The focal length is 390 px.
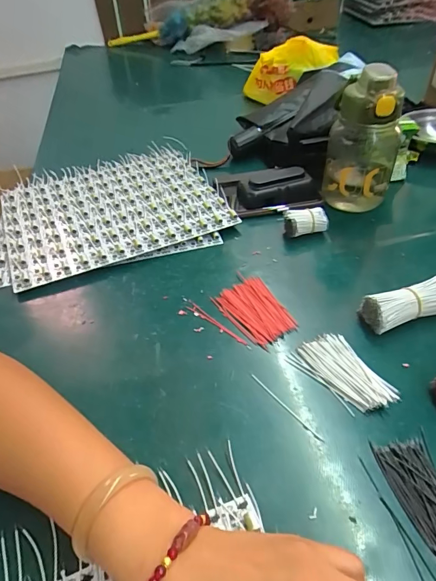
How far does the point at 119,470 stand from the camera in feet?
0.813

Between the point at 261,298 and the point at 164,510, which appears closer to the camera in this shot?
the point at 164,510

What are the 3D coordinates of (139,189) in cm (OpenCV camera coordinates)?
(-11.9, -15.2, 58.4)

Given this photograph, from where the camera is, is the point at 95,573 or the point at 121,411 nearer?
the point at 95,573

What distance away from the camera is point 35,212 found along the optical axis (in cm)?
55.2

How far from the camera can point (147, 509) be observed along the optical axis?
23.1cm

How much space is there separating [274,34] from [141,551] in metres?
1.092

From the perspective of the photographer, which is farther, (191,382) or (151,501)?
(191,382)

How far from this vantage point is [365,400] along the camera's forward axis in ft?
1.091

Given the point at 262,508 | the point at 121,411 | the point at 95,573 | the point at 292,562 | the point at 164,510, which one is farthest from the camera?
the point at 121,411

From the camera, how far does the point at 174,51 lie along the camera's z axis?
3.493 ft

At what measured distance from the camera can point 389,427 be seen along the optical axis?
31.9 centimetres

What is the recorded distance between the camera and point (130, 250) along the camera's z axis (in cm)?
48.3

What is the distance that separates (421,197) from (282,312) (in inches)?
11.22

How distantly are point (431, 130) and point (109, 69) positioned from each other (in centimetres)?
95.4

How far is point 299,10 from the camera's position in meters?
0.909

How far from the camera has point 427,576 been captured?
0.250 metres

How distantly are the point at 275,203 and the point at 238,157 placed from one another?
0.148m

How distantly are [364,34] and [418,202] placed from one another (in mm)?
732

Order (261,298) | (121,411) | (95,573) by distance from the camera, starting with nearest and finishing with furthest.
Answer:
(95,573) → (121,411) → (261,298)

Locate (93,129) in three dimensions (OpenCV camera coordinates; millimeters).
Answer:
(-403, -521, 1257)

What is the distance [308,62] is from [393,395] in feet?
1.986

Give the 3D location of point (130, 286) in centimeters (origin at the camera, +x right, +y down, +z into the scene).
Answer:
(-10.3, -0.5, 45.8)
